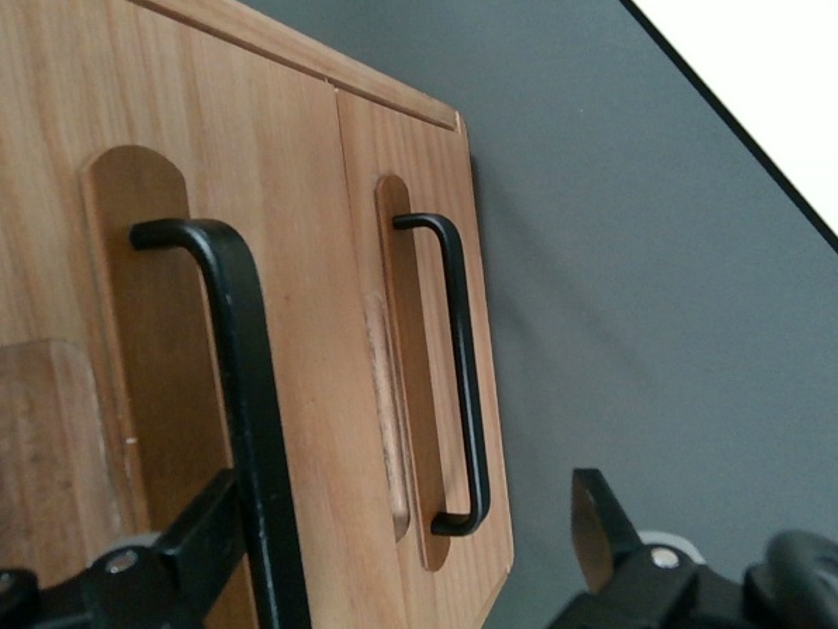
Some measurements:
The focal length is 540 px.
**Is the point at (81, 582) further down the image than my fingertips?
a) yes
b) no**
a

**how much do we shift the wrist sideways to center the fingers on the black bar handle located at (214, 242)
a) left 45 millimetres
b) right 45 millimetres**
a

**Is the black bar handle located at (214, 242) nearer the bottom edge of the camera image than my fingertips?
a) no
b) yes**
a

